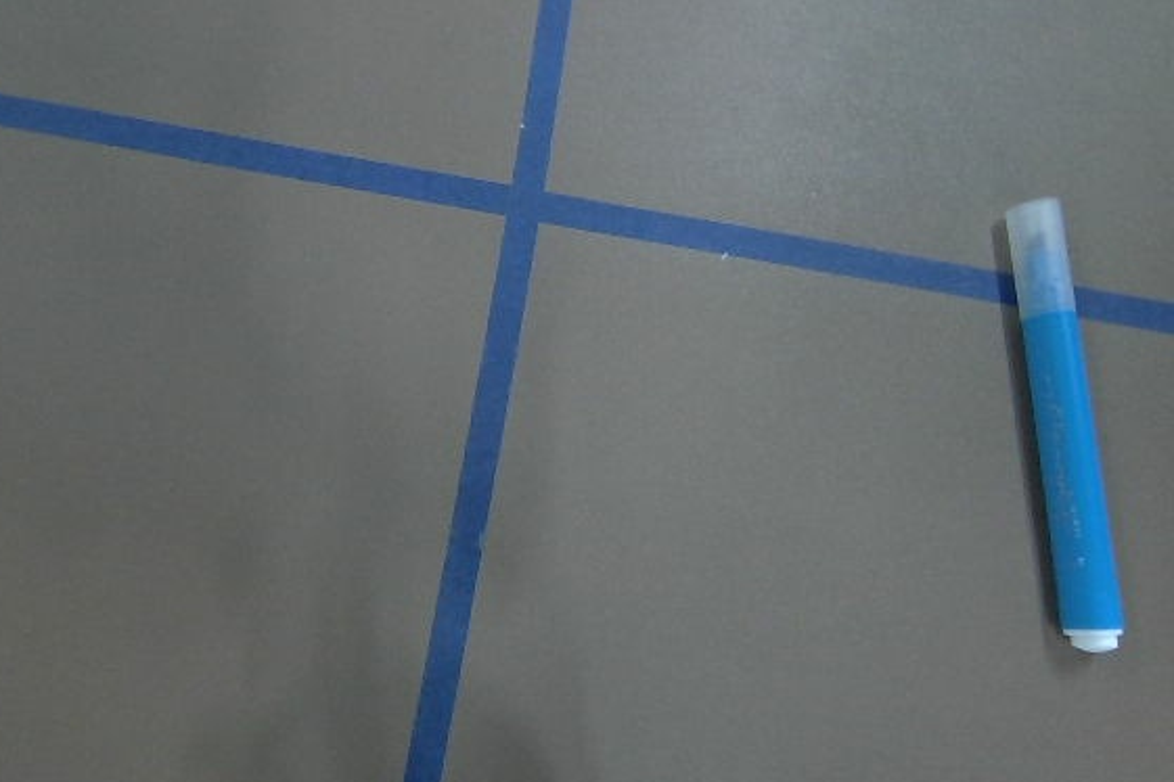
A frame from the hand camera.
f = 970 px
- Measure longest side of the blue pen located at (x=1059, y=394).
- It measures roughly 13.2 cm.
